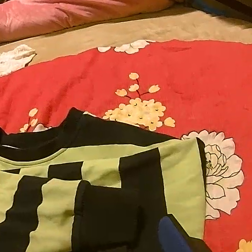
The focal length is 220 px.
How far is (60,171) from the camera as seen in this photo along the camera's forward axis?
9.18 inches

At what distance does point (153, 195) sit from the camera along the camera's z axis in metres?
0.201

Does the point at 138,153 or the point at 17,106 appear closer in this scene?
the point at 138,153

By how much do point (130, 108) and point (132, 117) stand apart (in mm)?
18

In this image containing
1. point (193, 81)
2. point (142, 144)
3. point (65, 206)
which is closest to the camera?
point (65, 206)

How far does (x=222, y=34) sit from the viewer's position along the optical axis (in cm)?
47.9

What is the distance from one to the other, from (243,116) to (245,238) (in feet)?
0.524

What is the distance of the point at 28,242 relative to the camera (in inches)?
6.06

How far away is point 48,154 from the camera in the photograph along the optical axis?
257 millimetres

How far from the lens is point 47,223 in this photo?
0.552 feet

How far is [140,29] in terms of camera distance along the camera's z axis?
54.8cm

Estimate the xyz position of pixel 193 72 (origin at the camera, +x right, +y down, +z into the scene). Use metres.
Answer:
(0.114, -0.089, 0.341)

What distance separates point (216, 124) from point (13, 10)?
813 millimetres

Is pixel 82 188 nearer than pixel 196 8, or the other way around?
pixel 82 188

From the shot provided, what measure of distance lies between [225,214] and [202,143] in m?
0.078

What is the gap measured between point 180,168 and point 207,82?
0.173 metres

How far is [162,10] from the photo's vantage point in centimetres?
65.6

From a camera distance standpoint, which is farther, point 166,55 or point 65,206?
point 166,55

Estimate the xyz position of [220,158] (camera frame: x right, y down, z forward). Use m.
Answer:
(0.110, 0.032, 0.230)

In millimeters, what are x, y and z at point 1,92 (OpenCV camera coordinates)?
(-249, -78, 389)

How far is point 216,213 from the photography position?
0.187m

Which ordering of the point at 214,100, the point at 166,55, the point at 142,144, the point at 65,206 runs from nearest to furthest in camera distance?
the point at 65,206 < the point at 142,144 < the point at 214,100 < the point at 166,55

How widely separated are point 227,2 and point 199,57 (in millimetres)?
345
